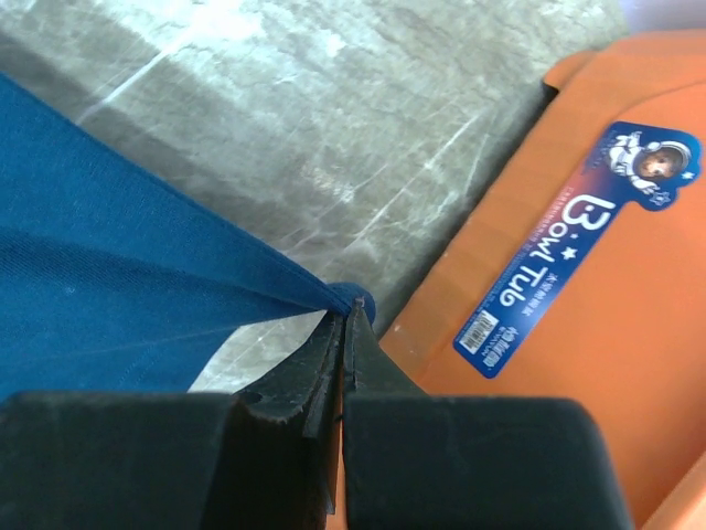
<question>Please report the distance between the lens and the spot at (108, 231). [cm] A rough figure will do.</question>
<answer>about 16 cm</answer>
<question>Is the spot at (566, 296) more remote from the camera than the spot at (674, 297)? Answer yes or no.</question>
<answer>yes</answer>
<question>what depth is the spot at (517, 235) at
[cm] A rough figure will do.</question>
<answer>about 20 cm</answer>
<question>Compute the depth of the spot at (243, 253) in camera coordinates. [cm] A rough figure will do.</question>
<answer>about 18 cm</answer>
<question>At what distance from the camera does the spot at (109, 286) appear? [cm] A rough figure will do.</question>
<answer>about 17 cm</answer>
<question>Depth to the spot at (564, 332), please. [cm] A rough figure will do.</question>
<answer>about 16 cm</answer>
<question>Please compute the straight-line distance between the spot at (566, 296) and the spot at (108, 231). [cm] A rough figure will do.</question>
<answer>about 18 cm</answer>
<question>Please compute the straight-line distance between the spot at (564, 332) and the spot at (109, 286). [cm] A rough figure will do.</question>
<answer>about 18 cm</answer>
